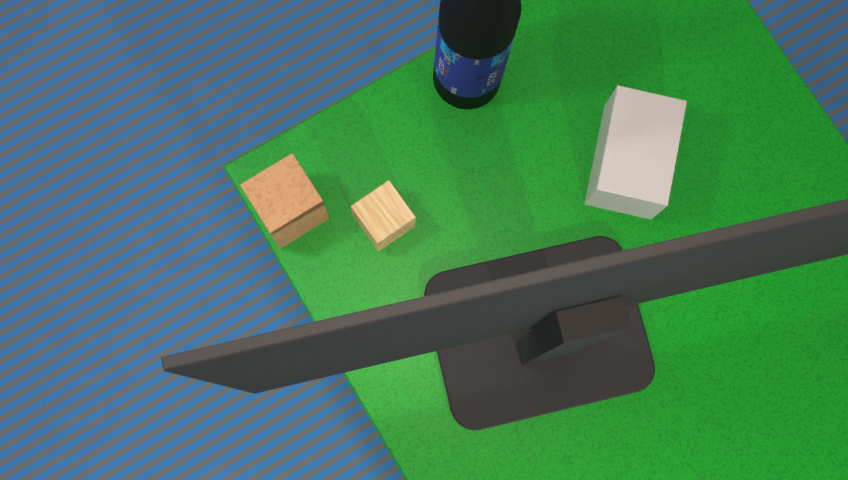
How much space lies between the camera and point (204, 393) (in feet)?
5.333

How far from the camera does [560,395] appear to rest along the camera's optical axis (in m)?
1.023

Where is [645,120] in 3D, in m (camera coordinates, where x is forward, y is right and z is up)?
(1.019, 0.230, 0.124)

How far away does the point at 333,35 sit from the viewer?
1.749 metres

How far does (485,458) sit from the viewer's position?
40.11 inches

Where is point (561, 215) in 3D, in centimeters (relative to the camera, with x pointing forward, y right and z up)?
(107.0, 15.0, 2.7)

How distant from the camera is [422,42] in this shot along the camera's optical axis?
1751mm

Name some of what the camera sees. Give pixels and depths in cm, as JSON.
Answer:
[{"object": "block", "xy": [383, 215], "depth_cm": 101.5}, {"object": "monitor", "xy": [522, 303], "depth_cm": 65.3}]

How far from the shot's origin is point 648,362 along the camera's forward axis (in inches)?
40.63

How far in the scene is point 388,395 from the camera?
1.028 meters

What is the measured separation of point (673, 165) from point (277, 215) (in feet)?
1.334

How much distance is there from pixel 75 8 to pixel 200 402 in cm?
73.4

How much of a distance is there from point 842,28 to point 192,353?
157.8 cm

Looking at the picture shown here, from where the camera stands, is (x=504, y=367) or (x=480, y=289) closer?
(x=480, y=289)

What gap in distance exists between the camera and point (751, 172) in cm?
108.4

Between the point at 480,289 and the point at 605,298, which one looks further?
the point at 605,298

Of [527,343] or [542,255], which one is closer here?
[527,343]

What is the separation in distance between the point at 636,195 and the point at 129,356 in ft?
3.201
